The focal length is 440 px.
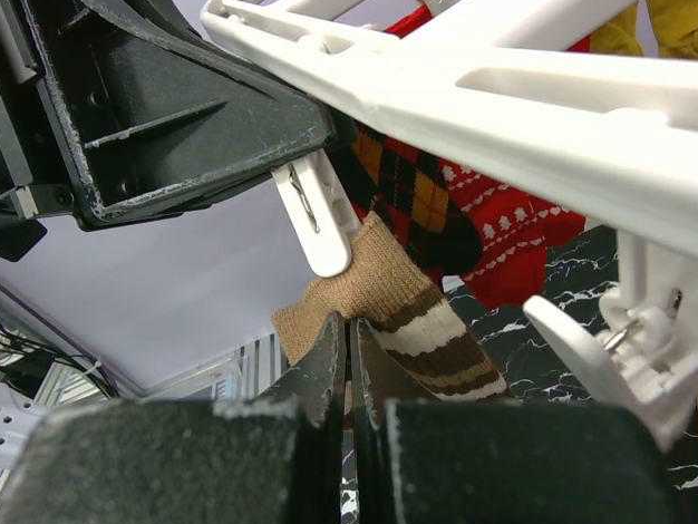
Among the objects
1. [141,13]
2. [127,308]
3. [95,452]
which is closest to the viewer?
[95,452]

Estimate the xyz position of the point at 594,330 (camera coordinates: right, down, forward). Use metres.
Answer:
(0.299, 0.083, 0.522)

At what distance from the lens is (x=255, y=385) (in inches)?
27.00

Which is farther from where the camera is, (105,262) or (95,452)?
(105,262)

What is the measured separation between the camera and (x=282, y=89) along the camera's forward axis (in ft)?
0.408

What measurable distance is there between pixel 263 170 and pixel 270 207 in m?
0.494

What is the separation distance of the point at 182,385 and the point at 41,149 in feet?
2.274

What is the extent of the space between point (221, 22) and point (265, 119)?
0.192 ft

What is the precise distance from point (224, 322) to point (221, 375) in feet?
0.295

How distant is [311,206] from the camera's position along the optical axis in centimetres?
13.7

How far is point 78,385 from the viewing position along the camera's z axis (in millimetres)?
811

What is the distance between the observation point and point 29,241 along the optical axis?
214 mm

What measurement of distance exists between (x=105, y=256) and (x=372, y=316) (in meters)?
0.611

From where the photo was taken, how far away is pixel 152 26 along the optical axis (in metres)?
0.139

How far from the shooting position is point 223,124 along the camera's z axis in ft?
0.438

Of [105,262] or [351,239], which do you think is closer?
[351,239]

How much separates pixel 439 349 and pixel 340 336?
0.037 meters

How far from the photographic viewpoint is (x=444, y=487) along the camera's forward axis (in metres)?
0.030

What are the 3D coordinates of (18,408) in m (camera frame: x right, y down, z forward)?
(-0.300, 0.133, 0.393)

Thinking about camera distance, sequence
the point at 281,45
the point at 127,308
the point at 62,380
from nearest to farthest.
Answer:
the point at 281,45 < the point at 127,308 < the point at 62,380

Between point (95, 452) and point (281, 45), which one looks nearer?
point (95, 452)

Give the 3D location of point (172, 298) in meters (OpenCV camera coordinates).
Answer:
(-0.279, 0.057, 0.691)

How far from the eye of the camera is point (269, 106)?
5.00 inches
